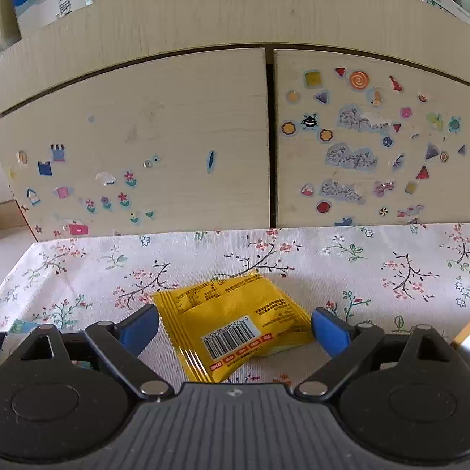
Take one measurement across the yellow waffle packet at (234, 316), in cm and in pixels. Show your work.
Actual size ≈ 6.5 cm
Opposite edges: (173, 344), (284, 294)
Apparent size = √((284 - 173)² + (344 - 294)²) = 122 px
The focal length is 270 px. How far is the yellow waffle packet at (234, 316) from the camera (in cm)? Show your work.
Distance = focal length × actual size / apparent size = 270 × 6.5 / 122 = 14.4 cm
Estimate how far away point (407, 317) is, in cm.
14.4
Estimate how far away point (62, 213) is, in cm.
22.5
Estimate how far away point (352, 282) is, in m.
0.17
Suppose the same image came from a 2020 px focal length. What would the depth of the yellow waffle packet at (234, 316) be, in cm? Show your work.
Distance = focal length × actual size / apparent size = 2020 × 6.5 / 122 = 107.6 cm
